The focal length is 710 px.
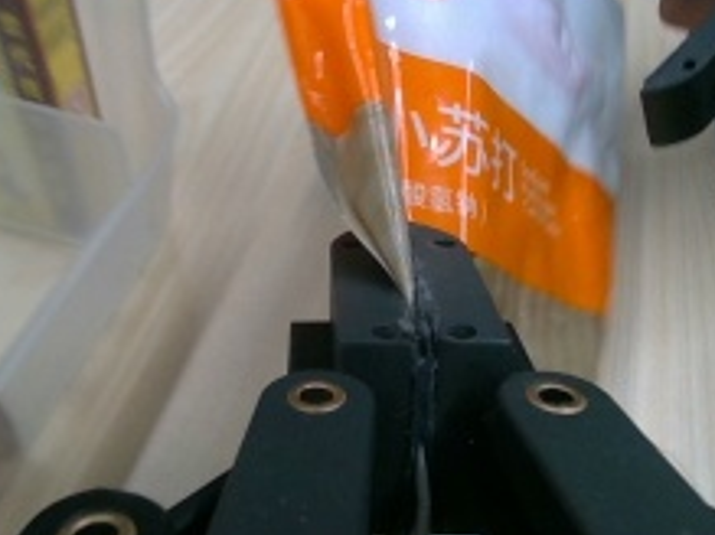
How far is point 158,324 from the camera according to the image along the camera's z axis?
0.23 metres

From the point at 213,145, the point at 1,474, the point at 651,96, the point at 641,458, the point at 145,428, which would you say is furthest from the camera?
the point at 213,145

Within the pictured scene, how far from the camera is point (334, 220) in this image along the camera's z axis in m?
0.28

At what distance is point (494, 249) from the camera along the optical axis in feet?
0.50

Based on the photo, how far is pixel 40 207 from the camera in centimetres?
23.6

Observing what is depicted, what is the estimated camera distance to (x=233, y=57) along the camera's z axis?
0.34m

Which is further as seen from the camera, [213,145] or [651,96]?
[213,145]

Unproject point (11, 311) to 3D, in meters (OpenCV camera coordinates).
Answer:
(-0.114, 0.014, 0.228)

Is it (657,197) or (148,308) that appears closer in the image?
(148,308)

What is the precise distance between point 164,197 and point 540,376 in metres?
0.18

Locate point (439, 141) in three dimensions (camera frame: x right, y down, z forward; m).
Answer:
(0.015, -0.023, 0.132)

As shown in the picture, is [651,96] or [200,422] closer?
[651,96]

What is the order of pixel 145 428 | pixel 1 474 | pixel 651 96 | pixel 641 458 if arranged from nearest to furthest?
pixel 641 458 < pixel 651 96 < pixel 1 474 < pixel 145 428

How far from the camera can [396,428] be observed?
82mm

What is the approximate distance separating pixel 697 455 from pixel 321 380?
19.0 centimetres

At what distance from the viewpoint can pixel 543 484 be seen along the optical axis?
2.46 inches

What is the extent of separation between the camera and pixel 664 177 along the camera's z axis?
0.32 meters

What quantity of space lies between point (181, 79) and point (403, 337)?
276mm

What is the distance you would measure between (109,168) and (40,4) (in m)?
0.05

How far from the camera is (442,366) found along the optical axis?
0.08 m

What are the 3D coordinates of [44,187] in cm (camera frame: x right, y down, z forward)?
(-10.4, -2.6, 22.8)

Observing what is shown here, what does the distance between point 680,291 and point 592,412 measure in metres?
0.22

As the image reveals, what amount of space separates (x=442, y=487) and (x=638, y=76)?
344mm
